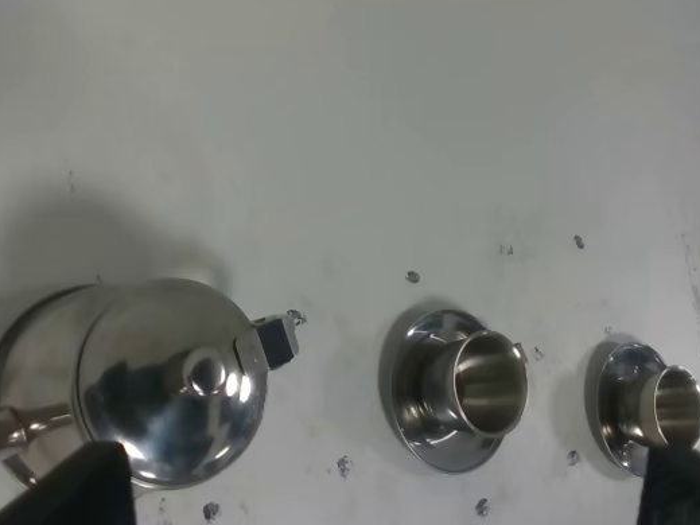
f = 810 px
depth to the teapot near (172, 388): 28.3 cm
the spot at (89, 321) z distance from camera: 29.0 cm
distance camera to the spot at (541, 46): 60.1 cm
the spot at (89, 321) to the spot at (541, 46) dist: 42.8 cm
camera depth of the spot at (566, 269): 57.3 cm
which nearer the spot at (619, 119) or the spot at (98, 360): The spot at (98, 360)
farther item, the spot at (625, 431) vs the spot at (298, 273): The spot at (625, 431)
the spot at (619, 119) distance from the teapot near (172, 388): 48.1 cm
